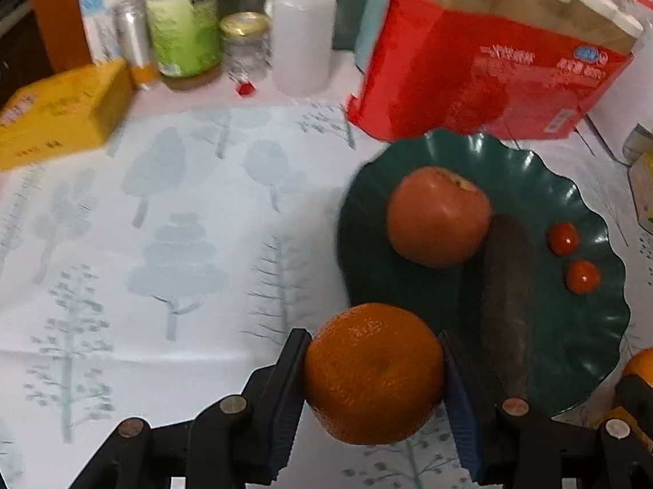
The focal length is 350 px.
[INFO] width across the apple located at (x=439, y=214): 6 centimeters.
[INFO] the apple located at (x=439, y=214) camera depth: 21 centimeters.
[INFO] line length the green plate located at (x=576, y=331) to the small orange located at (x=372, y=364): 22 centimeters.
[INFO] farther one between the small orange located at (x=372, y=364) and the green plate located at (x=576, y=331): The green plate.
